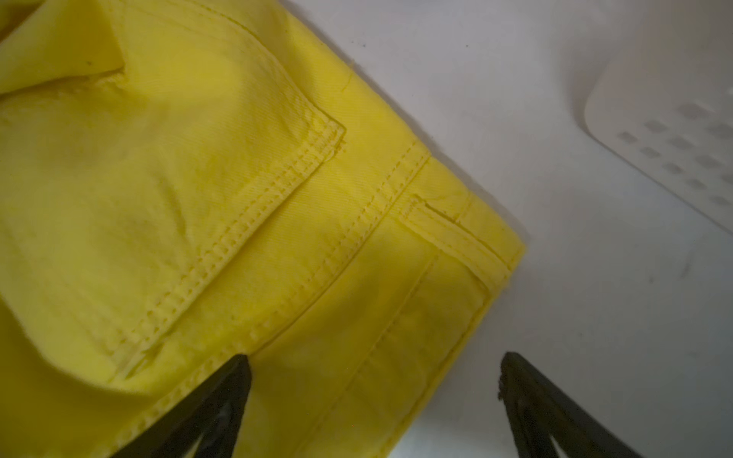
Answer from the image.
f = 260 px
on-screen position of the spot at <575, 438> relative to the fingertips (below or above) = below
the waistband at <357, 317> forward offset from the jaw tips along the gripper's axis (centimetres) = 2.3
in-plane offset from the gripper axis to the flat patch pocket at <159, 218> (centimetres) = left by 7.9, then up by 4.6
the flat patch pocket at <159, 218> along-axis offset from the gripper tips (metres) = 0.025
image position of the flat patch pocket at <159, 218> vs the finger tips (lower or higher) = higher
